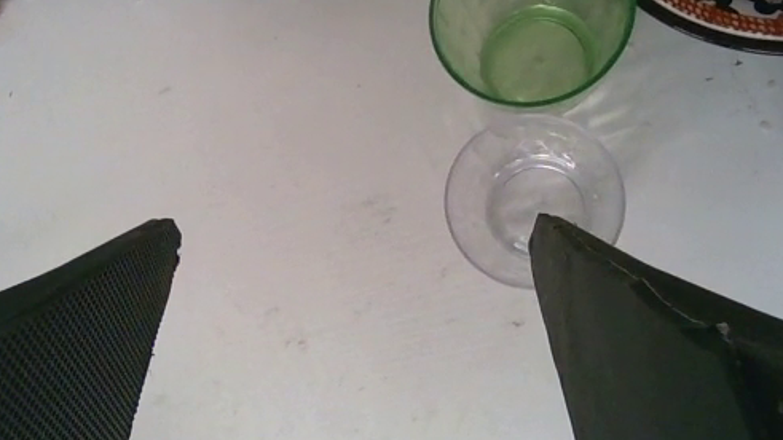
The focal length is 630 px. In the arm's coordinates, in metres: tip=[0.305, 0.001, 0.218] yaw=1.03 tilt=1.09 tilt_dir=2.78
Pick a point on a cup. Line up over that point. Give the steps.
Cup: at (535, 0)
Spot straight below the gripper: (471, 257)
Error right in the image ≈ 0.042 m
Error up in the image ≈ 0.136 m
Image right, in the arm's axes = (cos(yaw), sin(yaw)) = (cos(1.03), sin(1.03)) = (0.515, 0.857)
Image up, in the arm's axes = (-sin(yaw), cos(yaw)) = (-0.857, 0.515)
Move = error right × image right + error up × image up = 0.042 × (0.515, 0.857) + 0.136 × (-0.857, 0.515) = (-0.095, 0.106) m
New position = tip + move = (0.305, 0.001) + (-0.095, 0.106) = (0.210, 0.107) m
Length of the move = √((-0.095)² + 0.106²) = 0.142 m
Already lined up (within 0.02 m)? 0.142 ≥ 0.02, so no
